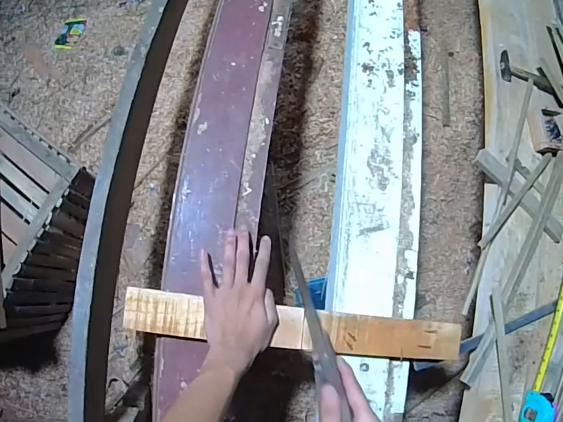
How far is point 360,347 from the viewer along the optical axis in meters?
0.563

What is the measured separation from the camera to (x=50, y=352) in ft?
3.446

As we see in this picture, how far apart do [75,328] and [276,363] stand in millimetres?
571

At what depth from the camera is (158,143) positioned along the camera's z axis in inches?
44.56

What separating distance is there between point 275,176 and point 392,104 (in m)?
0.465

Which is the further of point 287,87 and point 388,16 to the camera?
point 287,87

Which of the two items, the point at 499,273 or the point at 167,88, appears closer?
the point at 499,273

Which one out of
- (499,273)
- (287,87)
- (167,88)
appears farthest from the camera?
(167,88)

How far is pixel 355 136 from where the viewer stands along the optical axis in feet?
2.124

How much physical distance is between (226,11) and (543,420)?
909 mm

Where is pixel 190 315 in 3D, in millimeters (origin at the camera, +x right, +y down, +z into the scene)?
(-123, 137, 534)

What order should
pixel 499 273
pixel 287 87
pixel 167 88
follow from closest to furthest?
pixel 499 273 → pixel 287 87 → pixel 167 88

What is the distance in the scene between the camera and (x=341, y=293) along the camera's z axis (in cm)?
59.4

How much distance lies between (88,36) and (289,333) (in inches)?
48.22

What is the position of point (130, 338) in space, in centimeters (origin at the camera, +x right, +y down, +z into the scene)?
(-42.8, 34.2, 106.4)

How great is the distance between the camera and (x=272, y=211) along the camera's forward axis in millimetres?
1071

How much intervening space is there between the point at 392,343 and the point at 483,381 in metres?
0.219

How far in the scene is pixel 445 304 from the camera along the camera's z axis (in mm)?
1055

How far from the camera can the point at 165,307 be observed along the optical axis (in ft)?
1.743

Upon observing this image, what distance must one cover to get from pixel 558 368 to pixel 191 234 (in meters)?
0.724

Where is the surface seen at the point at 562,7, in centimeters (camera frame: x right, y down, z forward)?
(73.6, -59.7, 84.0)

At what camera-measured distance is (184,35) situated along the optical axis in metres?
1.250

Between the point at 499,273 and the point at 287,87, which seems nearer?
the point at 499,273
